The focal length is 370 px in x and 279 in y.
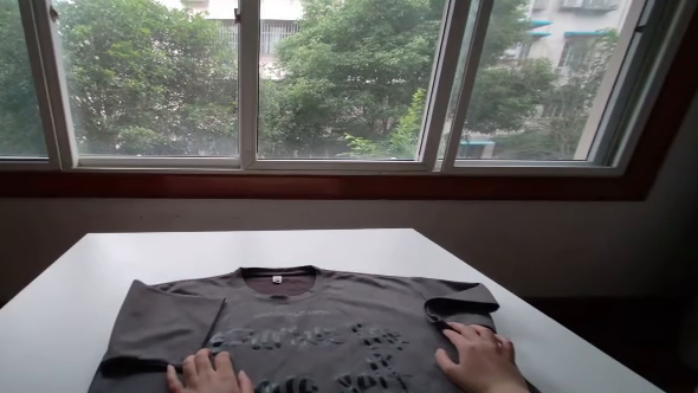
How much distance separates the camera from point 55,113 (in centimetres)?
114.8

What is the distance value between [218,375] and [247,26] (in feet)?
4.230

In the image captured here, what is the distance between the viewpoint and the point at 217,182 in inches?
53.90

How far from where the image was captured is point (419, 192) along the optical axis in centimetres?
176.5

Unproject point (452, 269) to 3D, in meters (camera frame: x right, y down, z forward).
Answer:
(0.203, 0.200, 0.837)

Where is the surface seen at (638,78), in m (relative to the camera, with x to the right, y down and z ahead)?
(1.084, -0.608, 1.766)

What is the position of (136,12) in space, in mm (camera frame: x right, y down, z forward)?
(-3494, -4089, 5534)

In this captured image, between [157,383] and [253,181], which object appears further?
[253,181]

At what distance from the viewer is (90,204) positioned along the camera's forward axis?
1.261m

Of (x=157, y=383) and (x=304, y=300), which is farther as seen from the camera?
(x=304, y=300)

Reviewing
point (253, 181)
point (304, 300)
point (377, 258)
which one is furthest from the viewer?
point (253, 181)

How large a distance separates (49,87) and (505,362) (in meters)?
1.563

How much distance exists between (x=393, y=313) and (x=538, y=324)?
0.215 meters

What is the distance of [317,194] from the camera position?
5.282 ft

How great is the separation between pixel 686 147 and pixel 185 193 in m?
2.049

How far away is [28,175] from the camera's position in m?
1.176

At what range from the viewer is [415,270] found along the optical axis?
0.805 metres

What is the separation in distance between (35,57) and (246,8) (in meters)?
0.745

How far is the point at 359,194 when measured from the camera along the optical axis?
1.718 m

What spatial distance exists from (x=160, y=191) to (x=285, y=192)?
1.671ft

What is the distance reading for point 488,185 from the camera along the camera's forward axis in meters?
1.868

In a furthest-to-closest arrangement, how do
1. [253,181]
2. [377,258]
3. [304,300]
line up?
[253,181] > [377,258] > [304,300]
